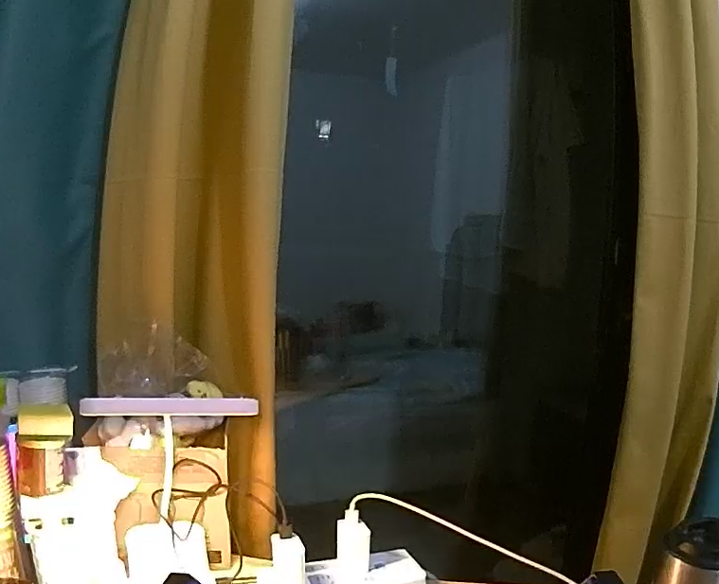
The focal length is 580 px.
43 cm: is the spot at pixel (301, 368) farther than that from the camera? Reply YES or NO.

YES

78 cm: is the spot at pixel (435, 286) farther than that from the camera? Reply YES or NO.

YES

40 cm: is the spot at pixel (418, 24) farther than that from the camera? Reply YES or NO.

YES

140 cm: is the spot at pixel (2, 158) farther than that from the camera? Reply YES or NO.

NO

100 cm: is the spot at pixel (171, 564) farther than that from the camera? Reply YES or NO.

NO

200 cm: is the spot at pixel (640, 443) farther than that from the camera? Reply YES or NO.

NO

